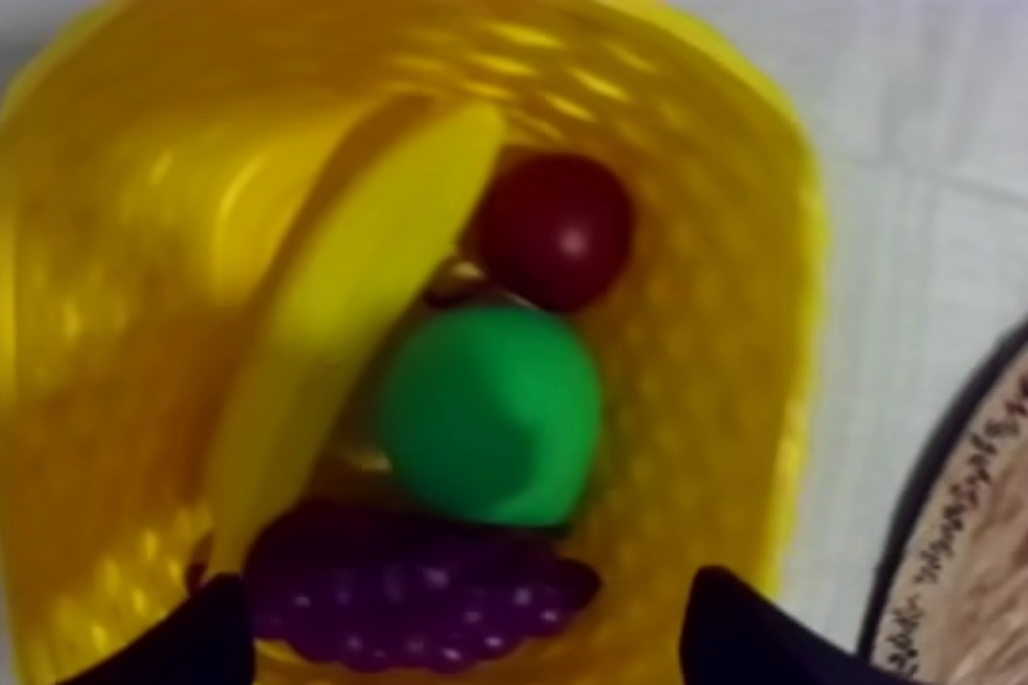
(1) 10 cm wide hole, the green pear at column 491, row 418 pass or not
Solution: Yep.
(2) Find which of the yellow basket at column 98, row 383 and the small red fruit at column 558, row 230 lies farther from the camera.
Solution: The small red fruit.
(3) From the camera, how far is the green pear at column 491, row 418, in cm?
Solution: 20.9 cm.
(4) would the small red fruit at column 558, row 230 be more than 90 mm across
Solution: Nope.
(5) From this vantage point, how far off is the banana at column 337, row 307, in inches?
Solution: 8.6 in.
